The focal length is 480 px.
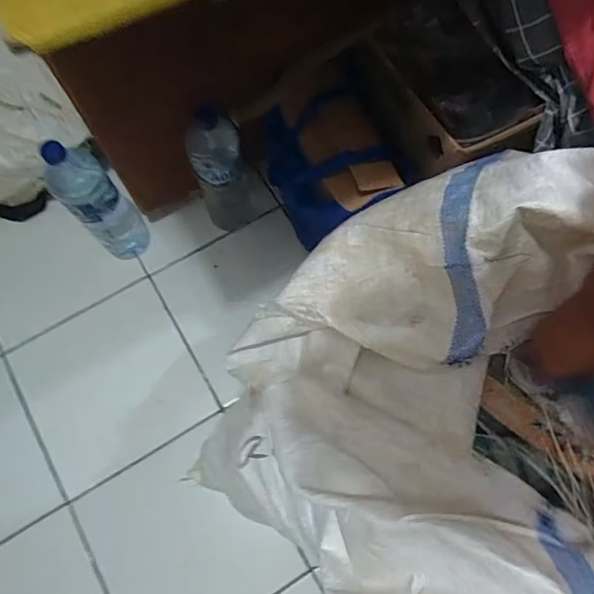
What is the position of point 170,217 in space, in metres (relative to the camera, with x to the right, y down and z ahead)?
(-0.254, -0.161, 0.973)

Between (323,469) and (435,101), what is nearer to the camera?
(323,469)

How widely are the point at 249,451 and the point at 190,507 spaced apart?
20.4 cm

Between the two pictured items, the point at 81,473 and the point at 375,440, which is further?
the point at 81,473

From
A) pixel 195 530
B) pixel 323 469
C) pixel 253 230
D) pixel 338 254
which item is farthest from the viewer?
pixel 253 230

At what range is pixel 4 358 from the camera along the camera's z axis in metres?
0.891

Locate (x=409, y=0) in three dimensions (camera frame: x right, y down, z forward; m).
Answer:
(0.153, -0.403, 0.655)

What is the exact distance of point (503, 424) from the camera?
2.047ft

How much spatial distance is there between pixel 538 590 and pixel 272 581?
0.540 metres

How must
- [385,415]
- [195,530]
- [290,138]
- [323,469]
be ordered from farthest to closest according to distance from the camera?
1. [195,530]
2. [290,138]
3. [385,415]
4. [323,469]

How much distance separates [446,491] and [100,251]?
0.775 metres

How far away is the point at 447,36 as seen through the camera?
69.8 cm

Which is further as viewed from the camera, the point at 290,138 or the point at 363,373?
the point at 290,138

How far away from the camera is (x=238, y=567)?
2.618 feet

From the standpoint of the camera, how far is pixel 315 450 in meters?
0.501

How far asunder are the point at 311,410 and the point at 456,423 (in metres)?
0.167

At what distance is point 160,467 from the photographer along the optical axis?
0.844m

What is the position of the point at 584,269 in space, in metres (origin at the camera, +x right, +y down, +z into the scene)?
(0.374, -0.036, 0.628)

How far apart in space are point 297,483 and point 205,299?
1.678 ft

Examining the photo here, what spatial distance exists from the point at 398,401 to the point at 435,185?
0.866 feet

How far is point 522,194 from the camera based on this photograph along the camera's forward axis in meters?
0.505

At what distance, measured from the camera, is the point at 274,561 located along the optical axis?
0.794 meters

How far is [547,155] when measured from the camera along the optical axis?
528mm
